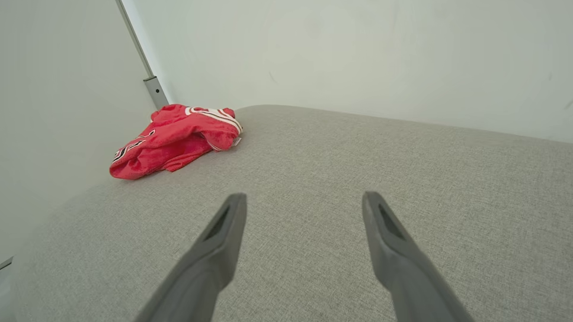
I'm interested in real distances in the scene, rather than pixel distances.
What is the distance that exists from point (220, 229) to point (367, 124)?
0.37 meters

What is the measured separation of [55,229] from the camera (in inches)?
15.22

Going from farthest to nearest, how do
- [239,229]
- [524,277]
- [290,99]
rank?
[290,99] > [524,277] > [239,229]

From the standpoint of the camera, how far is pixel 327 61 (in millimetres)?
592

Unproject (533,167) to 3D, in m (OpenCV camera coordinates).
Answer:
(0.236, 0.006, 0.254)

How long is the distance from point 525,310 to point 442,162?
163mm

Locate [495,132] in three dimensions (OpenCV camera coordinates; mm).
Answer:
(262, -36, 341)

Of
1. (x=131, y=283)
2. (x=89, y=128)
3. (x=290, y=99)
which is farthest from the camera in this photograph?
(x=89, y=128)

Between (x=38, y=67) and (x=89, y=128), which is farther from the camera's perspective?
(x=89, y=128)

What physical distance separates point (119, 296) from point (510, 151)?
15.94 inches

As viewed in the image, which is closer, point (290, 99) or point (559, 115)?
point (559, 115)

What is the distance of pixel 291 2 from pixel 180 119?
1.085 ft

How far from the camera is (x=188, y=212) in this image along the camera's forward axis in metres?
0.31

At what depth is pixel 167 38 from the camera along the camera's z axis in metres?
0.90

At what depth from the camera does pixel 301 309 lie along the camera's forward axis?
0.624 ft

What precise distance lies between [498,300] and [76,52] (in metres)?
1.08

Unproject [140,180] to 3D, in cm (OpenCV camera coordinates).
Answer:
(-19.9, 2.8, 41.3)

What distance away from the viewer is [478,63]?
41.9 cm

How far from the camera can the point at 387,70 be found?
518mm

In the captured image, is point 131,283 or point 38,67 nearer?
point 131,283

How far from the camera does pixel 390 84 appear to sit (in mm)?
527

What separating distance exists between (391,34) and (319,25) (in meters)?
0.15

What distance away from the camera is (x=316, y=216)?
0.26 m
